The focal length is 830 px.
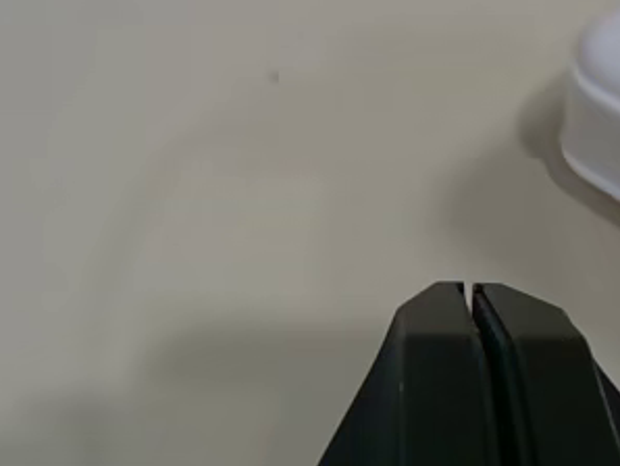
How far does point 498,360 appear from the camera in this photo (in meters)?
0.073

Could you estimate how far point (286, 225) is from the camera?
0.167m

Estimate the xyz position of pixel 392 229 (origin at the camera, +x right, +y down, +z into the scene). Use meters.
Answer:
(0.016, -0.001, 0.161)

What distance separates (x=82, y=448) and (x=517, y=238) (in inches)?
3.41

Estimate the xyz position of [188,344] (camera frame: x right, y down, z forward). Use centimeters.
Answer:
(-2.2, 2.1, 15.4)

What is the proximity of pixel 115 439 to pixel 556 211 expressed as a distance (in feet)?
0.299

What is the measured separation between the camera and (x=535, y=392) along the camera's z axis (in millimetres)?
67

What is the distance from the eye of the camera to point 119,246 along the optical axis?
17.3 centimetres

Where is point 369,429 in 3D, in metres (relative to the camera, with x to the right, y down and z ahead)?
(0.005, 0.017, 0.068)

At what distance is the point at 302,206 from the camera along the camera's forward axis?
170 millimetres

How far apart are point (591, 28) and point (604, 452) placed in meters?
0.098

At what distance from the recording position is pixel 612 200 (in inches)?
6.12

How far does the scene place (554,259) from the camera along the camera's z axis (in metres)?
0.149

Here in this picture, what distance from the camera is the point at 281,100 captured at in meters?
0.191

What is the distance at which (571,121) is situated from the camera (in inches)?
5.64

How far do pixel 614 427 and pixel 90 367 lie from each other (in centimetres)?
11.1
